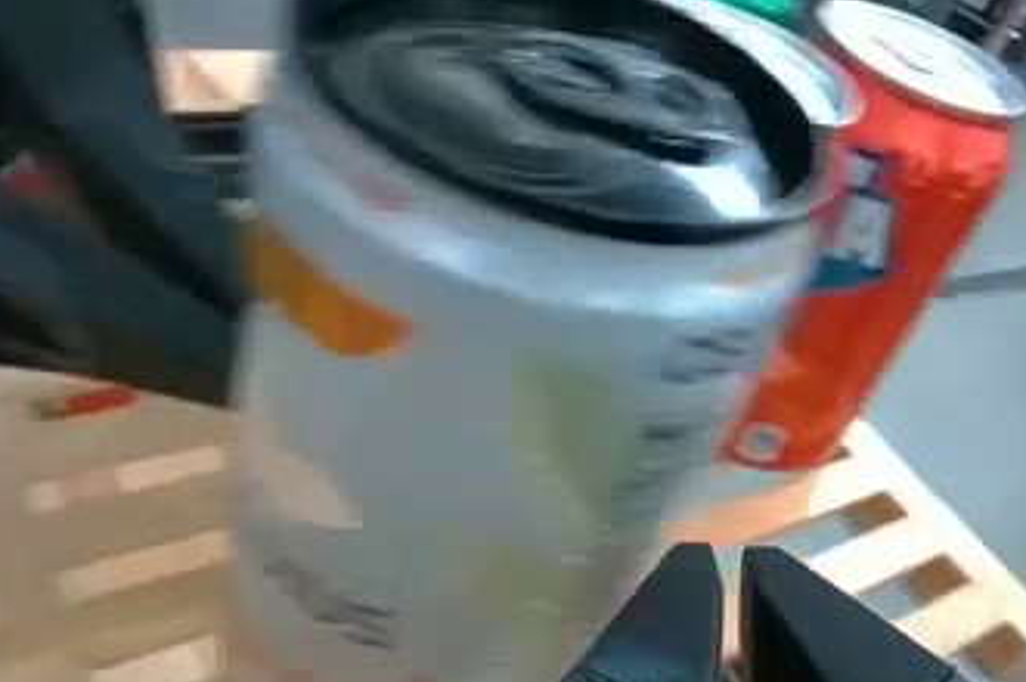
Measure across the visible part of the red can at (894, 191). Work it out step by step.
Physical size ≈ 10.8 cm
Edge pixels: (846, 425), (929, 27)
Size in the image = √((929 − 846)² + (425 − 27)²) = 407 px
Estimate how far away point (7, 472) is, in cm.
22.5
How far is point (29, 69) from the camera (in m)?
0.139
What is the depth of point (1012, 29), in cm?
337.6
